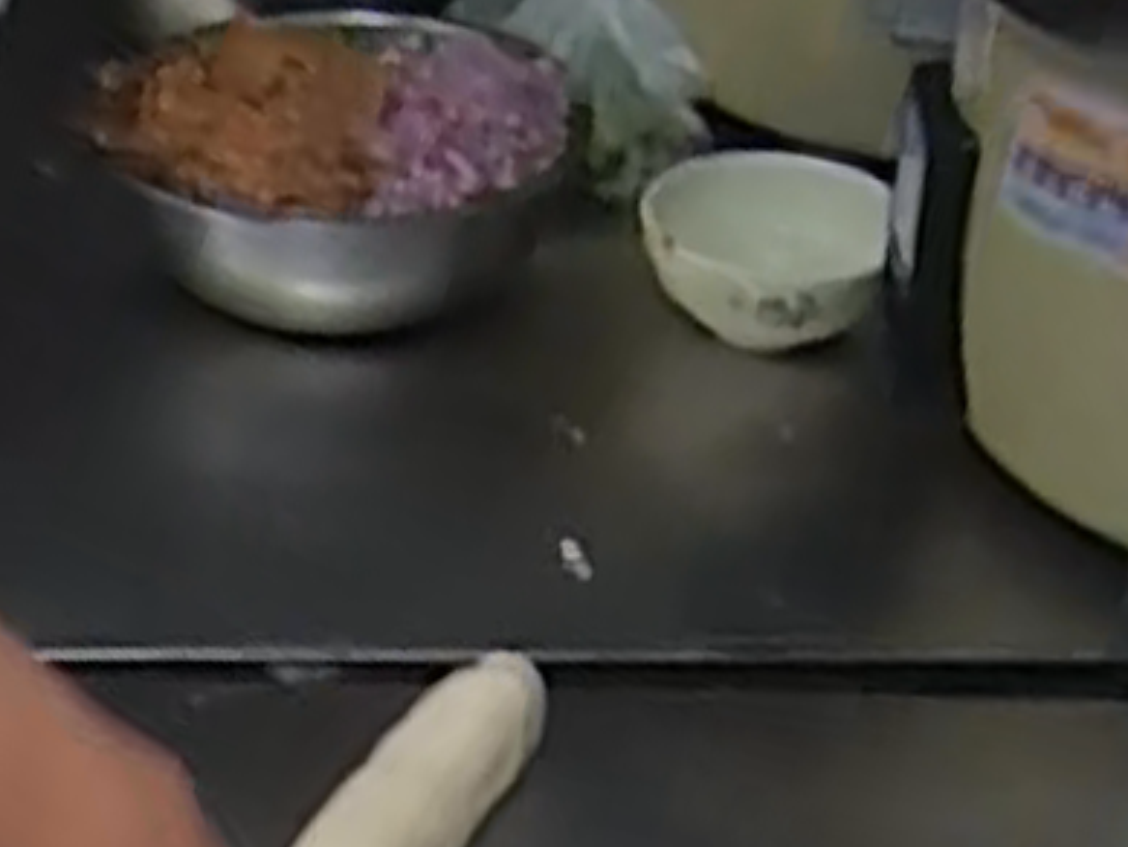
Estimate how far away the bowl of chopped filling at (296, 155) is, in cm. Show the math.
Edge pixels: (84, 132), (568, 132)
Actual size ≈ 24.1 cm
Size in the image = 568 - 84 = 484 px
Focal length ≈ 2170 px
Depth = focal length · actual size / size in the image = 2170 · 24.1 / 484 = 108.1 cm
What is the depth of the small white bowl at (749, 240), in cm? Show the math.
Edge pixels: (641, 235), (889, 235)
Actual size ≈ 12.0 cm
Size in the image = 889 - 641 = 248 px
Depth = focal length · actual size / size in the image = 2170 · 12.0 / 248 = 105.0 cm
